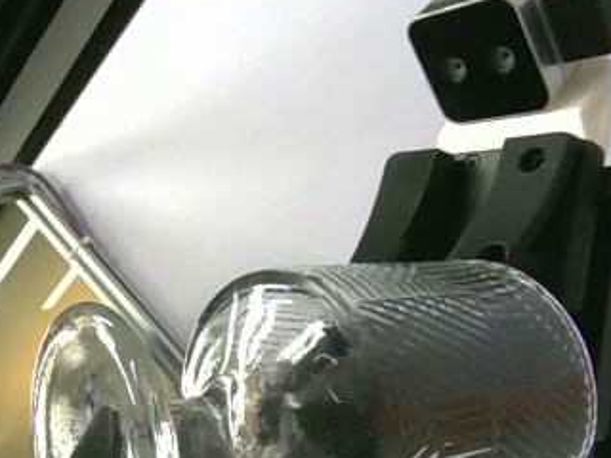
Prompt: What is the distance between the camera and the spot at (319, 315)? [metres]
Response: About 0.170m.

Prompt: Give me the direct distance from the spot at (495, 10) to the spot at (207, 8). [metres]
Response: About 0.637m.

Prompt: What is the distance between the camera and the spot at (42, 90)? [metres]
Response: About 2.753m.

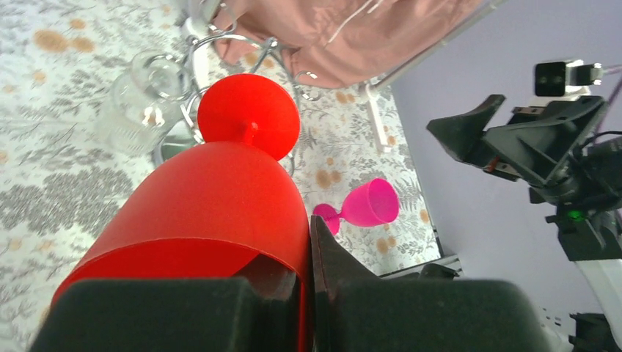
Prompt: What is the distance between the camera and the spot at (106, 198)? [metres]
Response: About 0.455m.

Prompt: Give me the direct distance from the spot at (171, 87) to the spot at (348, 261). [metres]
Response: About 0.268m.

Prompt: What is the distance between the camera and the spot at (127, 56)? [metres]
Response: About 0.541m.

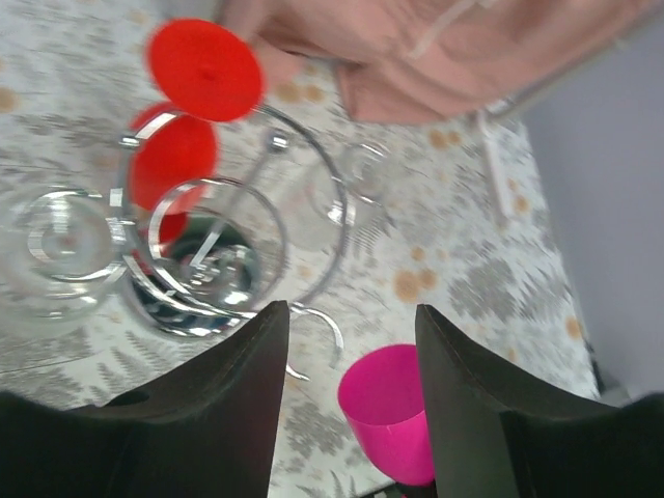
Prompt: What is the distance between the camera and the spot at (351, 265)? [metres]
Response: About 0.588m.

Prompt: Give me the direct distance from the spot at (529, 156) to the spot at (603, 158). [metres]
Response: About 0.131m.

Prompt: What is the distance between the camera and the spot at (328, 346)? [metres]
Response: About 0.542m.

